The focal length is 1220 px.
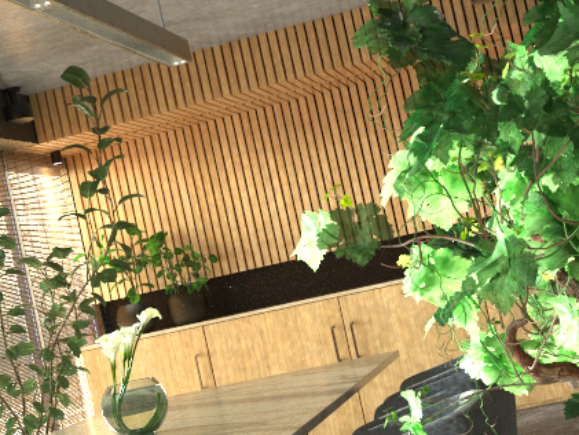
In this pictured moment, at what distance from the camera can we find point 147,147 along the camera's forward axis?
11475 mm

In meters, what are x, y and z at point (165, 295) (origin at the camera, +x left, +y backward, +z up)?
(1.18, -11.64, -0.74)

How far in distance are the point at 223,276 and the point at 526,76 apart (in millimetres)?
10144

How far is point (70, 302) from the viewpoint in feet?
33.2

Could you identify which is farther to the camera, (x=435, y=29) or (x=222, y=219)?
(x=222, y=219)

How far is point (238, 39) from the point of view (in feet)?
33.2

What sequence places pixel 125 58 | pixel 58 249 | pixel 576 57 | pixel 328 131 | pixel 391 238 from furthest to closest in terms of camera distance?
pixel 328 131 > pixel 125 58 > pixel 58 249 > pixel 391 238 > pixel 576 57

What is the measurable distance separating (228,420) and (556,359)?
2955 millimetres

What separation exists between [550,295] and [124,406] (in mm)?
3163

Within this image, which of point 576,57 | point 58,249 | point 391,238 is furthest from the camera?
point 58,249

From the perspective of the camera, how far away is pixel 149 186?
1147 centimetres

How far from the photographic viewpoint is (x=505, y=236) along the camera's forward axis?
1.42 m

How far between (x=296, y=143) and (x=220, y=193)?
0.85m

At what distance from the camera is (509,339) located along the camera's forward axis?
216 centimetres

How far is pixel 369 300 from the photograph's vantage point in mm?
10406

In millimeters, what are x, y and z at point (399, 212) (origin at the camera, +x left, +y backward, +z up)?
(-989, -10955, 42)

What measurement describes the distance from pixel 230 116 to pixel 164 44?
438cm

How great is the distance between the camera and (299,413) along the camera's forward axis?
4882 millimetres

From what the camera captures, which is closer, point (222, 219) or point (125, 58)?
point (125, 58)

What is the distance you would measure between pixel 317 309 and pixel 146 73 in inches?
97.2

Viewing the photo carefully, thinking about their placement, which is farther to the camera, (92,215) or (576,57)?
(92,215)

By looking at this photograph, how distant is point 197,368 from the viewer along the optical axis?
419 inches

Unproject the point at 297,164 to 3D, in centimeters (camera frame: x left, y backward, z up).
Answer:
(-8, -1116, 48)
